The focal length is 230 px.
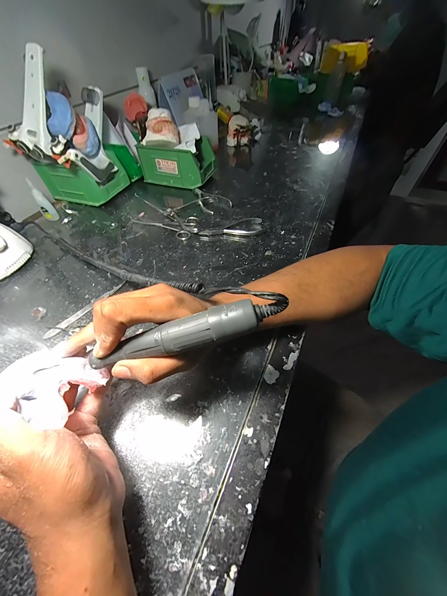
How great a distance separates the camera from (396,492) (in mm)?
230

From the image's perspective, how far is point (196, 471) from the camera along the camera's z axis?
0.706ft

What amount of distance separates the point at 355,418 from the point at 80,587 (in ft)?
1.426

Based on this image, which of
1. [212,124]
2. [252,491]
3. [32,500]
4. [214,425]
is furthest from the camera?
[212,124]

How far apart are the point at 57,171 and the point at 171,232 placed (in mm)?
306

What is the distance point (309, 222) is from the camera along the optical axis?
1.517 ft

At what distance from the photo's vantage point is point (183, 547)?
18.4 cm

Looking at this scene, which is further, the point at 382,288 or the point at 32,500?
the point at 382,288

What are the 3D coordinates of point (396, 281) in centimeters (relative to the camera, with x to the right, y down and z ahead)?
(19.7, -2.0, 27.0)

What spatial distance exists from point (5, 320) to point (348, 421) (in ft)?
1.908

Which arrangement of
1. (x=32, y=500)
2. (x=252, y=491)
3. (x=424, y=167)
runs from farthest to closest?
(x=424, y=167) → (x=252, y=491) → (x=32, y=500)

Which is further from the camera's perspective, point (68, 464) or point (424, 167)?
point (424, 167)

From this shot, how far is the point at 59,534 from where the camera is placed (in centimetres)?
12.7

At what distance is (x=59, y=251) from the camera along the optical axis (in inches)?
16.76

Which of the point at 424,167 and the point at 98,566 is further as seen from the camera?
the point at 424,167

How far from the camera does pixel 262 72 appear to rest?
1.144m

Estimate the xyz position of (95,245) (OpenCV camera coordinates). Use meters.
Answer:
(-0.248, -0.103, 0.432)

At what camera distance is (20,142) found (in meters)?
0.402

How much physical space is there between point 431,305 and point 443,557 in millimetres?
198

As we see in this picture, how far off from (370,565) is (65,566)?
274 millimetres

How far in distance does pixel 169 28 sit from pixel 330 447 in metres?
1.470

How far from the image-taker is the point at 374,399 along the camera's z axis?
40.88 inches

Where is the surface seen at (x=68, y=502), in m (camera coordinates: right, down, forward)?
(-0.089, 0.118, 0.130)
